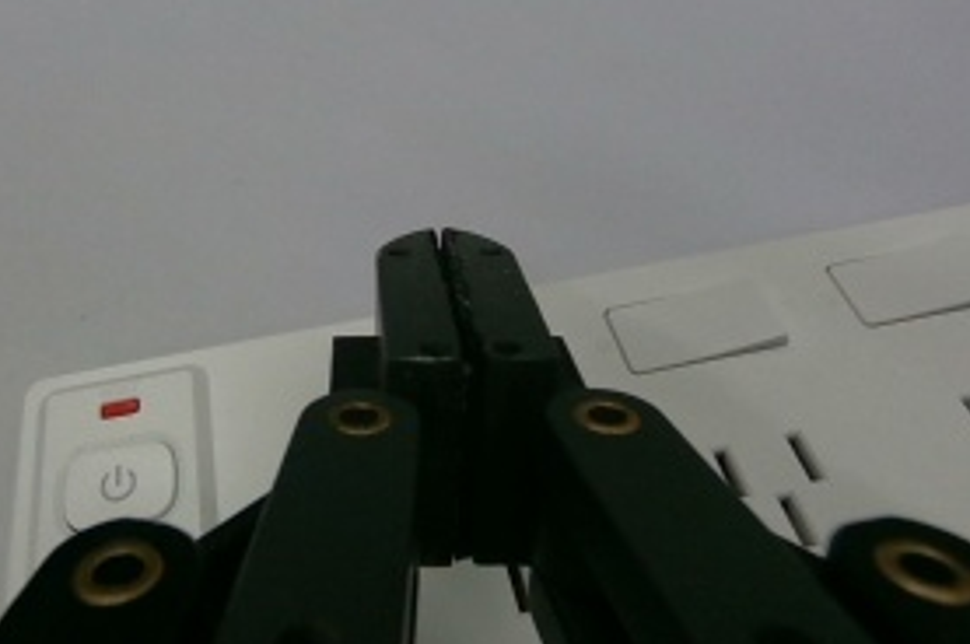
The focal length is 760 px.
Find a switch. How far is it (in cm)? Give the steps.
Location: (120, 477)
Edge pixels: (64, 492), (175, 476)
Apparent size = √((175 − 64)² + (492 − 476)²) = 112 px
Physical size ≈ 1.8 cm
Depth = focal length × physical size / apparent size = 760 × 1.8 / 112 = 12.2 cm
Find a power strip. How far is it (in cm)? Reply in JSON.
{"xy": [877, 358], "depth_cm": 13.0}
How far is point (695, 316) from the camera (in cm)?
13.6
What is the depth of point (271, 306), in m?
0.171
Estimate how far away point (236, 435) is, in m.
0.128
